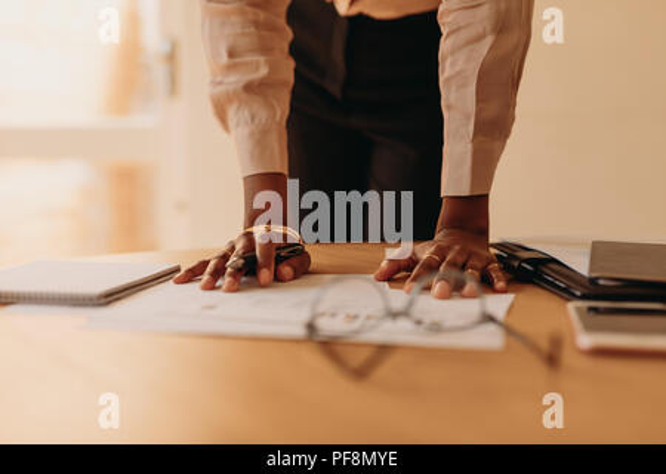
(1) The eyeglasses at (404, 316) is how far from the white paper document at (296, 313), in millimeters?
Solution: The estimated distance from the eyeglasses at (404, 316) to the white paper document at (296, 313) is 103 mm.
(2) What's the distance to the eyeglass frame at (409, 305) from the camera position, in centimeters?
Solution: The camera sees the eyeglass frame at (409, 305) at a depth of 73.9 cm.
